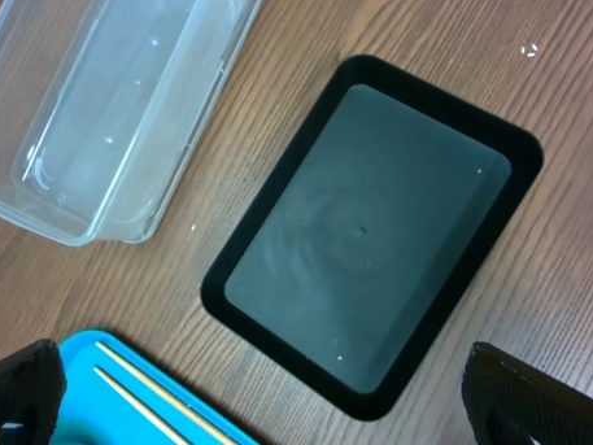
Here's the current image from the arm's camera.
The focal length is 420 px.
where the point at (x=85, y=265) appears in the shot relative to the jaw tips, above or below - above
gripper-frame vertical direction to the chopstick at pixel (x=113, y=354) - down
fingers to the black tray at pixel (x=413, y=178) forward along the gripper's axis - 291 mm
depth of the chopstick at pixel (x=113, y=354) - 415 mm
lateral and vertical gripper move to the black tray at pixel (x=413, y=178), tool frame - right by 137 mm and down by 62 mm
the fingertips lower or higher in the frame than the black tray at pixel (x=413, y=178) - lower
